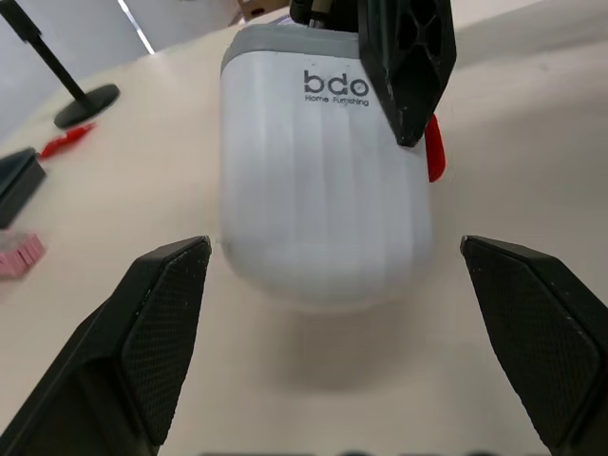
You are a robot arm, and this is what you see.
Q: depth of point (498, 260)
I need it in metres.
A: 0.084 metres
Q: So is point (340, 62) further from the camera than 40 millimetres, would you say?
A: yep
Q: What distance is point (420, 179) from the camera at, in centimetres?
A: 10.2 centimetres
